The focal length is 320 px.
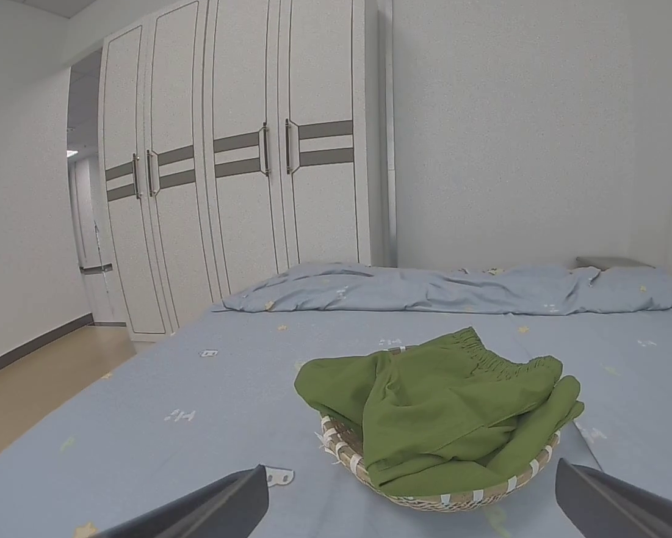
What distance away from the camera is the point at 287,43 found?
52.50 inches

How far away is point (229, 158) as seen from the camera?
1.503m

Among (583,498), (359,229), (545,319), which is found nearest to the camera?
(583,498)

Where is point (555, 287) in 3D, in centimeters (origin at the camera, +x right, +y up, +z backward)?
(65.1, -4.2, -79.8)

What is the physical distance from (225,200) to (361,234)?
0.685m

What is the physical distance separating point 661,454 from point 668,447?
0.076 feet

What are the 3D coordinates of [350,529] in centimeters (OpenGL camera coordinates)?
(0.1, -24.3, -24.2)

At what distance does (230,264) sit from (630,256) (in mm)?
2372

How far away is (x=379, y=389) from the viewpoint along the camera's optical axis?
26.2cm

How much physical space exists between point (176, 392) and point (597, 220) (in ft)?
7.162

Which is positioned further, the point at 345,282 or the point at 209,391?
the point at 345,282

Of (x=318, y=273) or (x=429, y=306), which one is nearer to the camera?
(x=429, y=306)

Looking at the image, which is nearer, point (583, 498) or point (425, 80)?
point (583, 498)

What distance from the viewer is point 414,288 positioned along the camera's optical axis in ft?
2.970

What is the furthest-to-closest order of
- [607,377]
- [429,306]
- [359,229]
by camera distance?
[359,229] → [429,306] → [607,377]

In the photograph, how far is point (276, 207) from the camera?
4.890 ft

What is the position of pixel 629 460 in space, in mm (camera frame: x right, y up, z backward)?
(336, -221, -223)

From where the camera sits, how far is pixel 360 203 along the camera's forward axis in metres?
1.392

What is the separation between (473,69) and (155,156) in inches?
70.58

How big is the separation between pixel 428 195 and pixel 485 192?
33.8 centimetres

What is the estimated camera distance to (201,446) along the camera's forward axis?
393 millimetres

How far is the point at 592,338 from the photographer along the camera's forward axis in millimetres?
551

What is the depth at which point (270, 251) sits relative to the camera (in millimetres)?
1544
